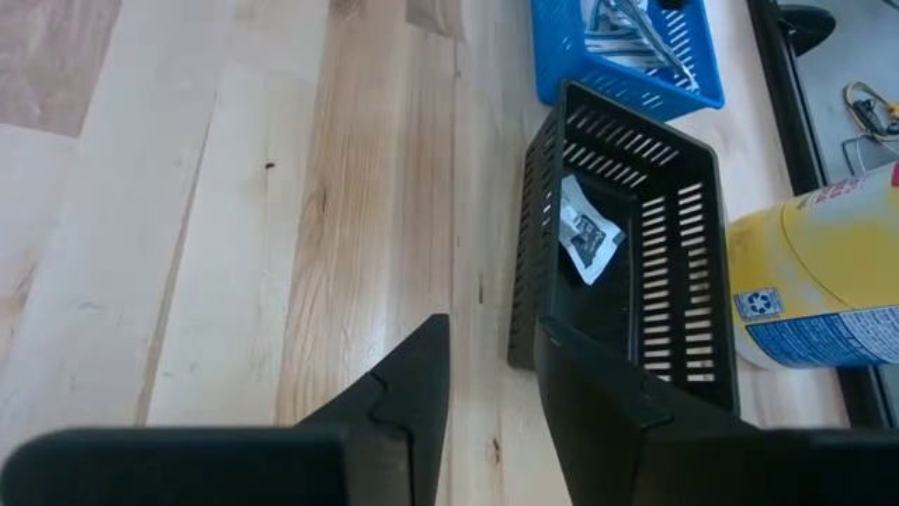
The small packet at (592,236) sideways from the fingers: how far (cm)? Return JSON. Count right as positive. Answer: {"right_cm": 7.2}
